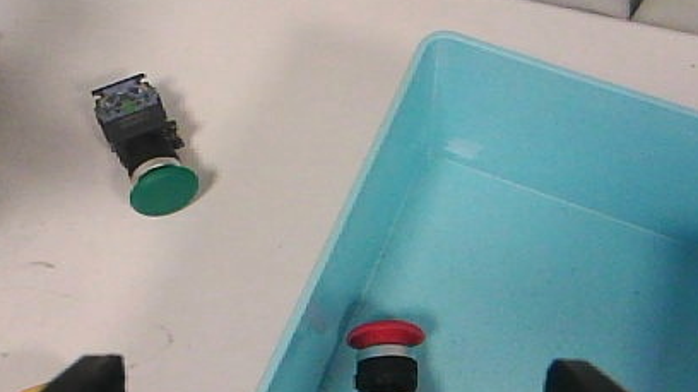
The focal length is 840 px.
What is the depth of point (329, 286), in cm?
36.8
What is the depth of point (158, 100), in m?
0.48
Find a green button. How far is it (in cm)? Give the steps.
Location: (161, 190)
Endpoints: (132, 190), (197, 190)
Size in the image = 197 - 132 = 65 px
True size ≈ 3.6 cm
Depth = focal length * true size / size in the image = 840 * 3.6 / 65 = 46.5 cm
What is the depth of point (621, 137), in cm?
40.3
